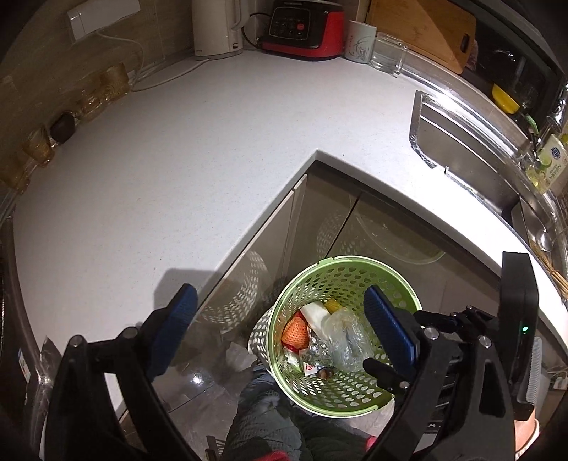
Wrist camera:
how far the white counter @ [177, 159] from the cabinets @ [319, 209]
Use centimeters. Roughly is fine. Say it as you would aloud.
twenty-three centimetres
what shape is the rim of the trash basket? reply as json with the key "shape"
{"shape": "round"}
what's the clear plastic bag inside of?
the basket
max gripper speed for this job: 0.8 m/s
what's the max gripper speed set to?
the max gripper speed is set to 0.8 m/s.
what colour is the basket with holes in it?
light green
